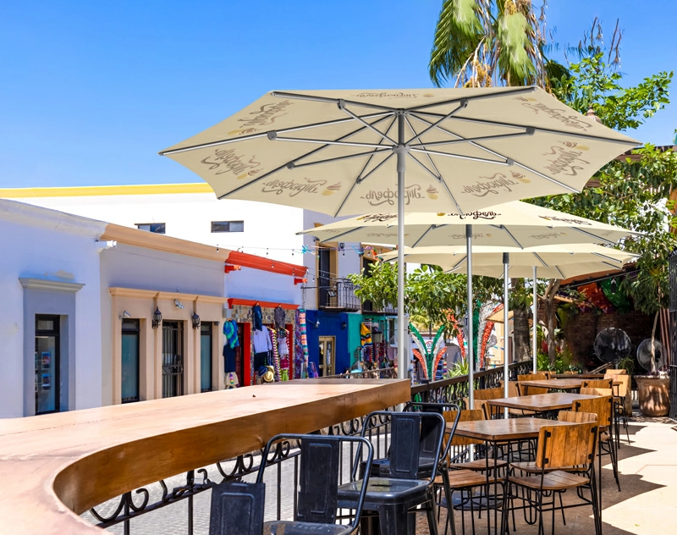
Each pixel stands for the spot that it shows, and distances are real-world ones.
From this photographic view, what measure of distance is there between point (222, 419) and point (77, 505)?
81cm

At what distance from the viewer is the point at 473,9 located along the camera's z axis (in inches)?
813

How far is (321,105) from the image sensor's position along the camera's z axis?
183 inches

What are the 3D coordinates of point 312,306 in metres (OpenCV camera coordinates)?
(-0.98, 1.45, 30.28)

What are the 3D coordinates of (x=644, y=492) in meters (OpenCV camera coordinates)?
(2.67, 1.96, 7.00)

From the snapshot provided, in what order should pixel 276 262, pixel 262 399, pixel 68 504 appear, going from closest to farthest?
pixel 68 504, pixel 262 399, pixel 276 262

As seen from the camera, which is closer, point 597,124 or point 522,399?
point 597,124

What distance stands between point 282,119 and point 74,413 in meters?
2.47

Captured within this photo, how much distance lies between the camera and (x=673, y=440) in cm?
1039

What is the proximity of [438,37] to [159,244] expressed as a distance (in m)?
9.09

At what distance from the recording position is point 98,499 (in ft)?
6.25

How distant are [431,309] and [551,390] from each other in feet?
19.9

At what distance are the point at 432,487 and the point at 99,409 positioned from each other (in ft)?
5.02

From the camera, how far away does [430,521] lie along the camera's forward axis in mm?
3461

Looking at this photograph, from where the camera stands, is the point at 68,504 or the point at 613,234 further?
the point at 613,234

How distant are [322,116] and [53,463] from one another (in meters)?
3.51

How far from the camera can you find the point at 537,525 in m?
6.05

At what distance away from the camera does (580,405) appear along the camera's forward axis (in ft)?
22.7

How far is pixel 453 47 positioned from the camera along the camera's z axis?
21.1 metres

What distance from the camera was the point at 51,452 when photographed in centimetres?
186

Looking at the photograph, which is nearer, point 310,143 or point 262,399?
point 262,399

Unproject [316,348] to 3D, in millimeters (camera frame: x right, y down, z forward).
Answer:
(-844, 3040, 30156)

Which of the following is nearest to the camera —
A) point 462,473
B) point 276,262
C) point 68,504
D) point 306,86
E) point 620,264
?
point 68,504
